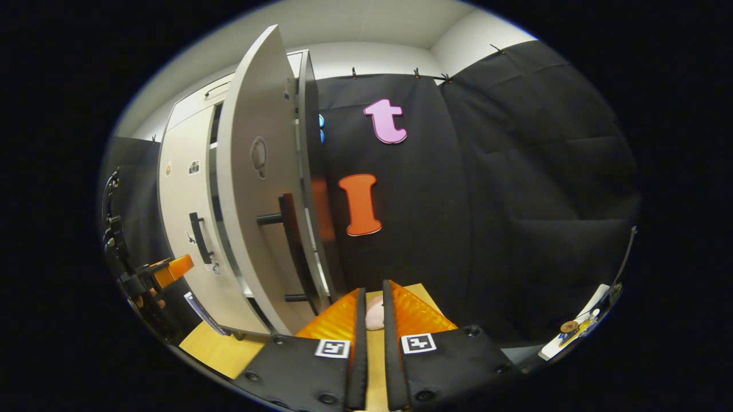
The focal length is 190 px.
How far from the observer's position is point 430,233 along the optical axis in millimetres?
951

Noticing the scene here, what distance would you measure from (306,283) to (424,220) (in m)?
0.857

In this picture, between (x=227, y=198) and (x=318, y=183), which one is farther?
(x=318, y=183)

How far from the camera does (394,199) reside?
907 millimetres

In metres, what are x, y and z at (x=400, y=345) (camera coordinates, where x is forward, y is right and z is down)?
(0.062, 0.015, 0.071)

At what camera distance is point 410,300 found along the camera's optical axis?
106 mm

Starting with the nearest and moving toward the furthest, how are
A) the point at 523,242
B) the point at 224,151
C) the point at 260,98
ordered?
the point at 224,151 < the point at 260,98 < the point at 523,242

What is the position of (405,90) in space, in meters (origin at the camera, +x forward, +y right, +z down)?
(0.918, 0.241, -0.875)

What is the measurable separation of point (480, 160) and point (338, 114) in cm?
86.0

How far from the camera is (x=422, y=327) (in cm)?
7.5

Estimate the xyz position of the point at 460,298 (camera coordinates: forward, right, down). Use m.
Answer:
(1.016, 0.645, 0.691)

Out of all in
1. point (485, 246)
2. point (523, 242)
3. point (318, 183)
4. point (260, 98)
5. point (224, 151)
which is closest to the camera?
point (224, 151)

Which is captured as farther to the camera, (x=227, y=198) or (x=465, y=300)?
(x=465, y=300)

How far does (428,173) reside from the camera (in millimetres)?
942

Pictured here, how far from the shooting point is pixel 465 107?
901 mm

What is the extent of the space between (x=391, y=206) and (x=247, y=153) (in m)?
0.805

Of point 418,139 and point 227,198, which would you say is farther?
point 418,139

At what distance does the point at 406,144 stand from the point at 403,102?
0.345 m

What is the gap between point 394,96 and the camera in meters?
0.905

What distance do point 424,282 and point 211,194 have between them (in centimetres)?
106.8

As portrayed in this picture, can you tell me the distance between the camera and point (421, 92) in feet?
3.087

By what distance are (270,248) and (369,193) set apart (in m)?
0.730

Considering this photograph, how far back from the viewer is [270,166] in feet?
0.650
